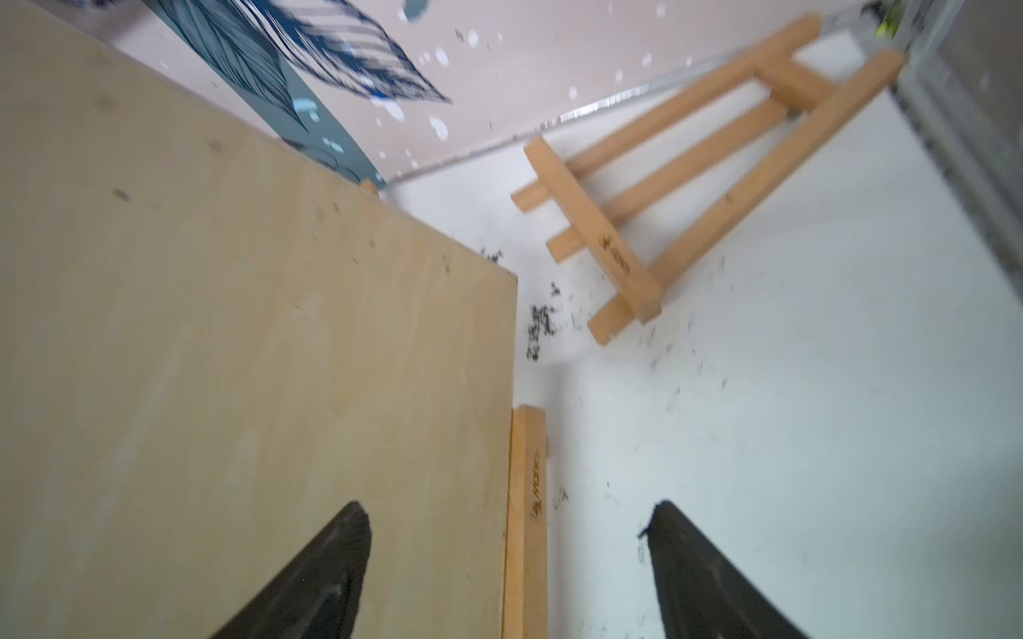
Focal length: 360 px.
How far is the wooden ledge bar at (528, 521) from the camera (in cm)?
22.5
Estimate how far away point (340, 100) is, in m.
0.421
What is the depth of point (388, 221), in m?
0.205
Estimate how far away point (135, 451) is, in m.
0.116
